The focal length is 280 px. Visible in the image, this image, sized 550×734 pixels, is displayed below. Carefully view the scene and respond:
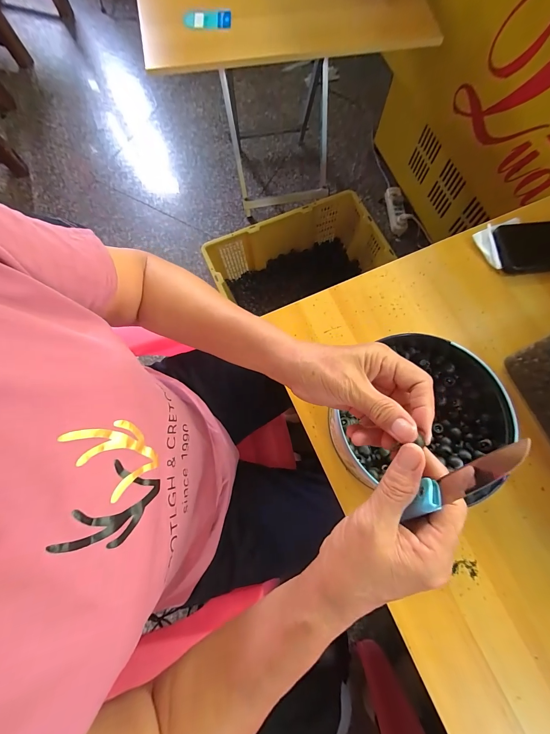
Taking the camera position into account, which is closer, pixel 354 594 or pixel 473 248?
pixel 354 594

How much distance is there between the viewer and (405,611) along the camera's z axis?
32.1 centimetres

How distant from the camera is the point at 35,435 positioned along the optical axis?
17.3cm

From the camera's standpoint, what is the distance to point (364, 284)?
1.370 ft

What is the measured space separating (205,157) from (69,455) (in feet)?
4.392

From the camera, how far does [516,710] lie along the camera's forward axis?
0.288m

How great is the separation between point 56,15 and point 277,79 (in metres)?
1.063

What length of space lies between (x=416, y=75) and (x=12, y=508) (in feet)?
4.795

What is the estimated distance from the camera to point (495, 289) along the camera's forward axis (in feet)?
1.348

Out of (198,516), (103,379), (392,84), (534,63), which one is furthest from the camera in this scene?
(392,84)

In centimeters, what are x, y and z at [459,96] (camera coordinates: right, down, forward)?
(43.8, -63.9, 64.4)

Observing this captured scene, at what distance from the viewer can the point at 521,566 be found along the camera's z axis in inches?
12.69

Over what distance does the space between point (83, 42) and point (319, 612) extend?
2.199 meters

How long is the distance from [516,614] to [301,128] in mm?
1452

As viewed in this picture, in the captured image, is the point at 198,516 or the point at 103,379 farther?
the point at 198,516

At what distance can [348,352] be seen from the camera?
9.37 inches

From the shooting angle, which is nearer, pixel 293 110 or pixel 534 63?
pixel 534 63

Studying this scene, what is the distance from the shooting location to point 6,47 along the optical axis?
1222 millimetres

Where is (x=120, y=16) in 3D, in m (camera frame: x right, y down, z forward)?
(-0.688, -1.583, 1.319)

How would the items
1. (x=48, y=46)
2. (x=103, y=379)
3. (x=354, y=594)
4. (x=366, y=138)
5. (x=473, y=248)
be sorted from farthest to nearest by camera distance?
1. (x=48, y=46)
2. (x=366, y=138)
3. (x=473, y=248)
4. (x=103, y=379)
5. (x=354, y=594)

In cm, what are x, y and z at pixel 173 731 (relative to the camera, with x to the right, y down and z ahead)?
(-7.5, 27.4, 21.7)

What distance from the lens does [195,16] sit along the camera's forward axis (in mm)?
554

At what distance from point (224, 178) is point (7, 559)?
128.4cm
